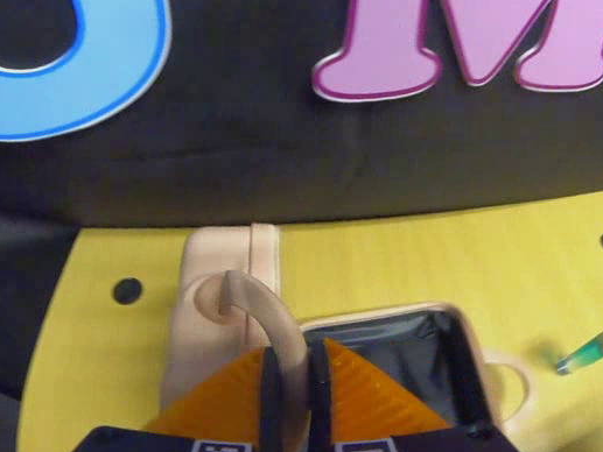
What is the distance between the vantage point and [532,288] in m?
0.515

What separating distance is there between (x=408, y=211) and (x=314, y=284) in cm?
19.5

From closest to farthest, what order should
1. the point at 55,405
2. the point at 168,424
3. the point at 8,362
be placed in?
the point at 168,424
the point at 55,405
the point at 8,362

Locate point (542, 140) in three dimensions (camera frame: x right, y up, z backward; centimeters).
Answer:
(32.9, 11.9, -41.7)

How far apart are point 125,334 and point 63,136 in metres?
0.345

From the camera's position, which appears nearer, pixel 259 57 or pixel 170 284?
pixel 259 57

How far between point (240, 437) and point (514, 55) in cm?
39.9

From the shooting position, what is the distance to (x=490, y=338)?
0.473 m

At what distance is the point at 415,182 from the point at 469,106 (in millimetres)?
152

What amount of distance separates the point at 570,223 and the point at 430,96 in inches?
19.05

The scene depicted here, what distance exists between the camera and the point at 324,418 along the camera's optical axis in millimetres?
87

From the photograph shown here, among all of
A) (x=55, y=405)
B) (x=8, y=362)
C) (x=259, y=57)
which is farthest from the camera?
(x=8, y=362)

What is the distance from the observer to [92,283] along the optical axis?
0.566m

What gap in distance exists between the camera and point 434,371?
0.443 metres

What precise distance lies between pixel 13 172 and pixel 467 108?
56.2 cm

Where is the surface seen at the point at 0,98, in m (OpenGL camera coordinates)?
(-0.295, 0.127, -0.256)

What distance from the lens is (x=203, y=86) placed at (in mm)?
300

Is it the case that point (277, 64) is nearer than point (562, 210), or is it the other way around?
point (277, 64)

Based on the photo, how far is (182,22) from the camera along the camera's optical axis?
0.240m

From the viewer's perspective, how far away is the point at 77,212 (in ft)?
1.655

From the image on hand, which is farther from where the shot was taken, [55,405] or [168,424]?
[55,405]

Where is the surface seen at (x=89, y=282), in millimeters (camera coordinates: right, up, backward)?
(-364, -124, -569)

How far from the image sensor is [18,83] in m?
0.246
